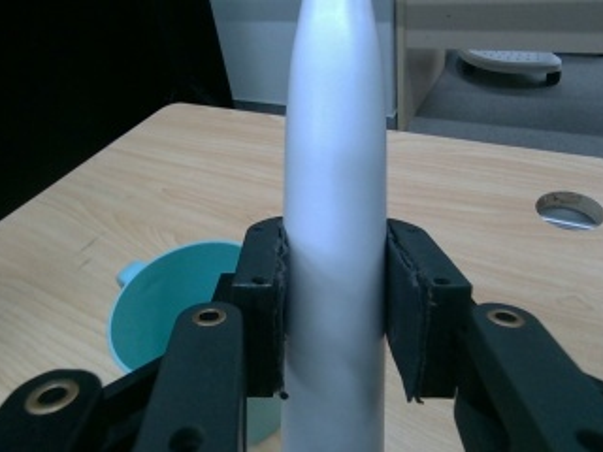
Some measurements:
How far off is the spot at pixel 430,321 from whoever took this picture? Looks like 7.3 centimetres.
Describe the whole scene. A black gripper holds a smooth, pale, tapered object upright above a light wood-grain table. A teal cup sits on the table behind the gripper's left side, and a round hole is cut into the tabletop on the right. Beyond the table are pale furniture panels, a grey floor and a very dark area at the upper left.
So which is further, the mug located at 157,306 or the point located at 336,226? The mug is more distant.
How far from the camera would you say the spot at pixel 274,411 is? Its depth is about 23.6 centimetres.
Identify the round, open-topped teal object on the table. It is a teal cup or mug.
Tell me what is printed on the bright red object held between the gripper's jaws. The held object is whitish, not red, and no print is visible.
